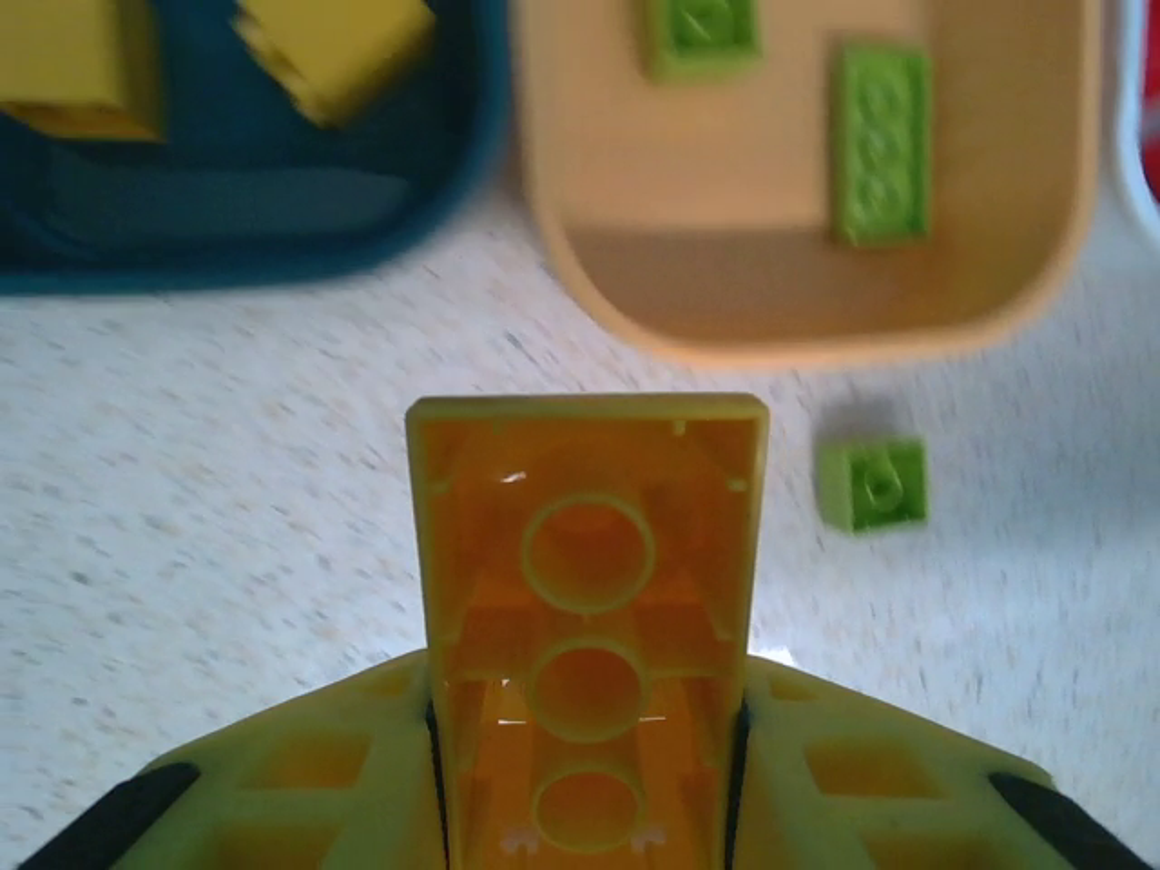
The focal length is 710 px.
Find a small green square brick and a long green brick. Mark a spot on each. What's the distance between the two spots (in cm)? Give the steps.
Small green square brick: at (872, 484), depth ≈ 24.6 cm
Long green brick: at (883, 107), depth ≈ 24.5 cm
Difference across the image ≈ 13.2 cm
Depth difference = 24.6 - 24.5 = 0.1 cm
Straight-line distance = √(difference across the image² + depth difference²) = √(13.2² + 0.1²) = 13.2 cm
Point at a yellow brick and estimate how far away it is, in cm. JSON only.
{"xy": [332, 53], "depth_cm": 18.8}
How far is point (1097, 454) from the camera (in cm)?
28.8
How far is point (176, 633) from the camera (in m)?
0.23
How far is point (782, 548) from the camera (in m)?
0.26
